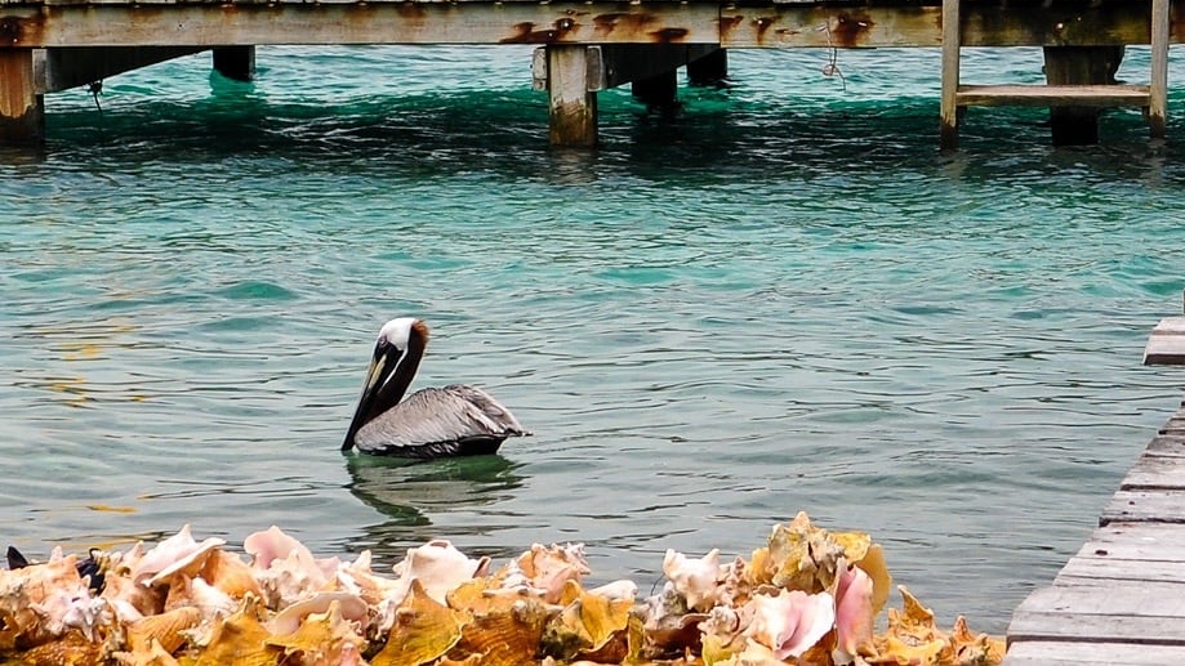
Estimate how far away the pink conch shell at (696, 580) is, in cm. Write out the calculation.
Edge pixels: (707, 553), (707, 610)
Real span ≈ 10.1 cm
Apparent span = 610 - 553 = 57 px
Focal length ≈ 4630 px
Depth = focal length × real span / apparent span = 4630 × 10.1 / 57 = 820.4 cm
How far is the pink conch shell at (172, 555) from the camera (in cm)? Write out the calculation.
Edge pixels: (138, 582), (219, 537)
Real span ≈ 17.9 cm
Apparent span = √((219 - 138)² + (582 - 537)²) = 93 px
Depth = focal length × real span / apparent span = 4630 × 17.9 / 93 = 891.2 cm
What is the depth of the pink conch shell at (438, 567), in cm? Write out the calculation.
Edge pixels: (409, 550), (467, 581)
Real span ≈ 12.3 cm
Apparent span = √((467 - 409)² + (581 - 550)²) = 66 px
Depth = focal length × real span / apparent span = 4630 × 12.3 / 66 = 862.9 cm
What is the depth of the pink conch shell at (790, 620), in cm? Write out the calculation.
Edge pixels: (747, 625), (834, 624)
Real span ≈ 14.8 cm
Apparent span = √((834 - 747)² + (625 - 624)²) = 87 px
Depth = focal length × real span / apparent span = 4630 × 14.8 / 87 = 787.6 cm
